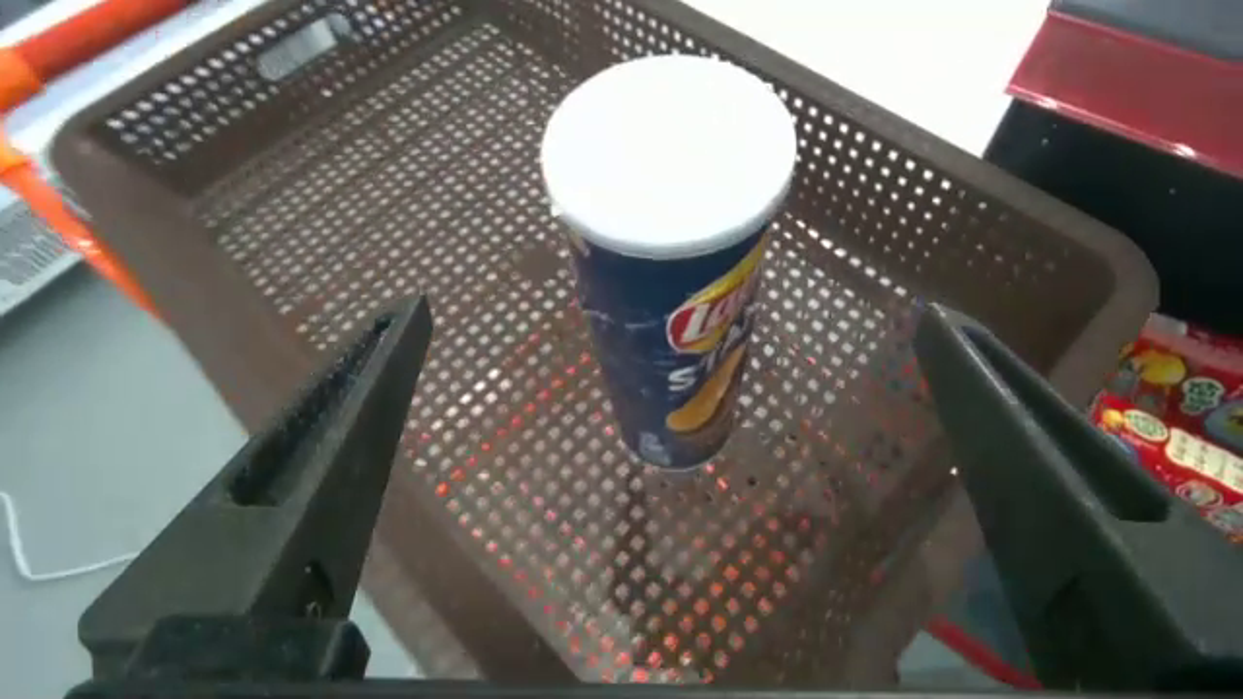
The distance from the camera to the translucent plastic lid at pixel (671,144) comes out to 183 millimeters.
For the translucent plastic lid at pixel (671,144), the width is 71 millimeters.
The distance of the translucent plastic lid at pixel (671,144) from the red shelf lip at pixel (1133,86) is about 290 millimeters.
